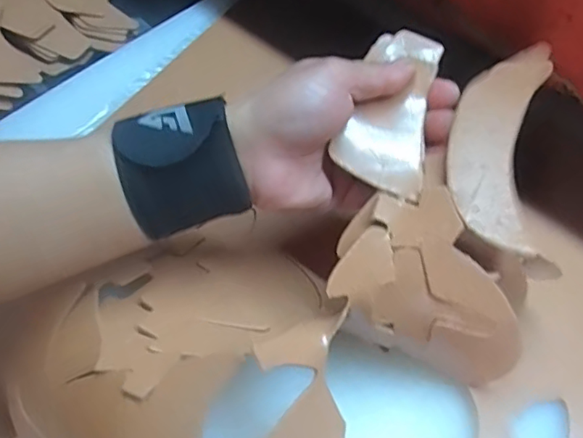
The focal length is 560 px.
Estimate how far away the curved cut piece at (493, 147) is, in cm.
26.2
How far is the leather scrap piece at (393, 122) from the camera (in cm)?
28.7
